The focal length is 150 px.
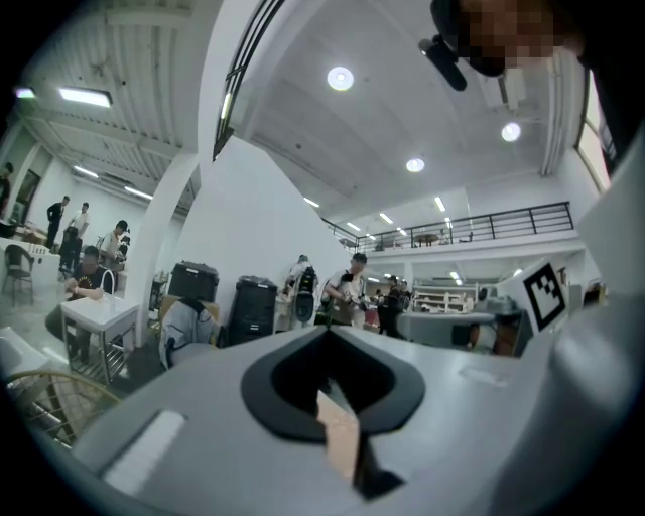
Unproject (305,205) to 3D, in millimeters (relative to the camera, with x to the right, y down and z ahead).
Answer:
(-418, -1119, 3539)

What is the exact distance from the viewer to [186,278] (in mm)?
1398

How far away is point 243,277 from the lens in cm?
201.8

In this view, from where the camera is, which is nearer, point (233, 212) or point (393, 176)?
point (233, 212)

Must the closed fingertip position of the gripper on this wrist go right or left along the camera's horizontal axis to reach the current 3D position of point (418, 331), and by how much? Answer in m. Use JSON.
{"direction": "right", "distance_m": 0.087}

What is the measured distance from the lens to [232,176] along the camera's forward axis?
8.065 feet

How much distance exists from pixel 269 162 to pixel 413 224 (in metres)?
8.65

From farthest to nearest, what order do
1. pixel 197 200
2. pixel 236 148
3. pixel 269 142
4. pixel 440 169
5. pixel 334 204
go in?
pixel 334 204 → pixel 269 142 → pixel 440 169 → pixel 236 148 → pixel 197 200

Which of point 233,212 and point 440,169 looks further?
point 440,169

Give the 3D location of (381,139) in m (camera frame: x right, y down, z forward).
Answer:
(2.010, -3.870, 4.332)

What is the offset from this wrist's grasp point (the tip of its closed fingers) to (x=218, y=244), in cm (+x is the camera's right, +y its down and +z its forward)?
(-180.2, -17.2, 217.0)

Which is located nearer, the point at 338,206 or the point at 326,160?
the point at 326,160

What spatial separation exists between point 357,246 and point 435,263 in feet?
12.23

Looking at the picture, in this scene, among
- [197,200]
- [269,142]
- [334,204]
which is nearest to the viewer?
[197,200]

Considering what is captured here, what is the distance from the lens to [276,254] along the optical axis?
2967mm

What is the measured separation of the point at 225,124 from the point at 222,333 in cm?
345.1

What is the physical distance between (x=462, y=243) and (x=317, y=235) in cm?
402.0

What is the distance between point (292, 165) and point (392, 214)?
5.90 meters

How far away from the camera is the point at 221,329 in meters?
1.08

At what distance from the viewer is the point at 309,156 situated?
18.918 ft

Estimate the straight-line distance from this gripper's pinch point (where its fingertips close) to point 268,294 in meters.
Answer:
2.11

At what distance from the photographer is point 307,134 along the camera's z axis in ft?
15.73

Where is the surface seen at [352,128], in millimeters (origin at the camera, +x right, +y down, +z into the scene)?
(980, -4165, 4238)

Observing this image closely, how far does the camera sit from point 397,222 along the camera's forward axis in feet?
28.45

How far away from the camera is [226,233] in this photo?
2377 millimetres

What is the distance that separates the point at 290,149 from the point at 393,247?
6106 mm

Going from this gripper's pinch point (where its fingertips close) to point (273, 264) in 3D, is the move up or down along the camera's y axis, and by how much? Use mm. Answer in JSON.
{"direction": "down", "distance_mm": 209}
